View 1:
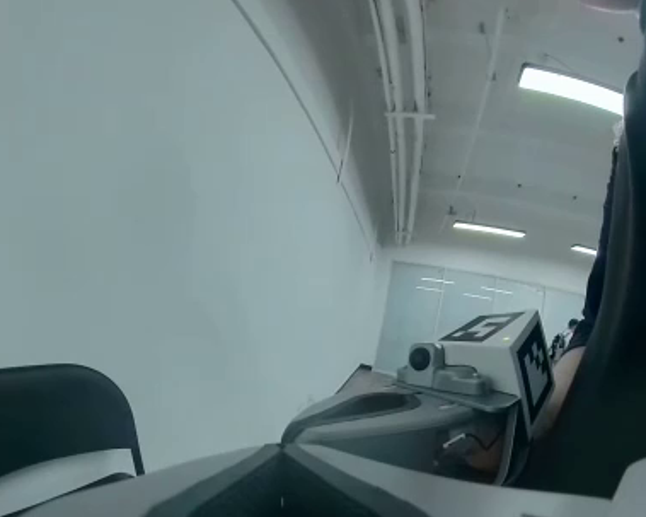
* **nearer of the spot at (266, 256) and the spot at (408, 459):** the spot at (408, 459)
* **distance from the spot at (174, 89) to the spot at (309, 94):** 3.1 ft
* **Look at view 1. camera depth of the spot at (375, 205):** 11.7 ft
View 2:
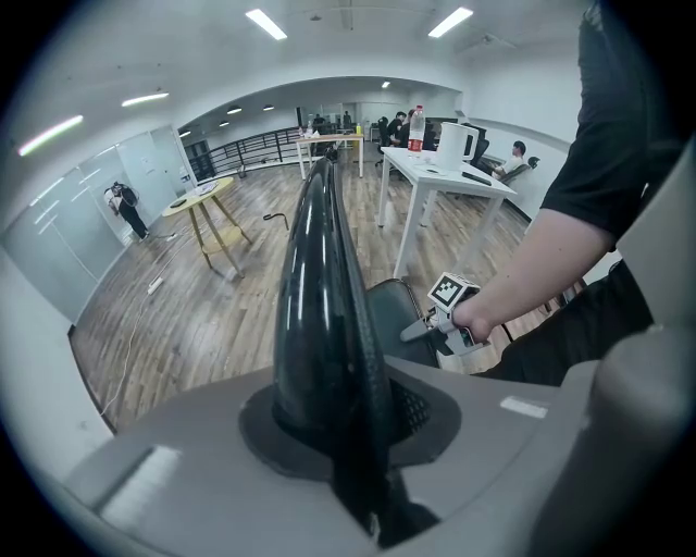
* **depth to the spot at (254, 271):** 4.3 ft
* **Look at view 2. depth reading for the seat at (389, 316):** 1.4 ft
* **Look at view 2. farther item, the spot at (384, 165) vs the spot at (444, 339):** the spot at (384, 165)
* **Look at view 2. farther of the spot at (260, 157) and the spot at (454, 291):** the spot at (260, 157)
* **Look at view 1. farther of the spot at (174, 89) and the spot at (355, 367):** the spot at (355, 367)
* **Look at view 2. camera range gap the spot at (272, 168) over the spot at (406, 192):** 4.9 ft
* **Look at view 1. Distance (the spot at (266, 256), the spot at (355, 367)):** 11.9 ft
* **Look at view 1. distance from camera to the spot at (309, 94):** 4.5 ft
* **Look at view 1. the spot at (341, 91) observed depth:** 6.1 ft
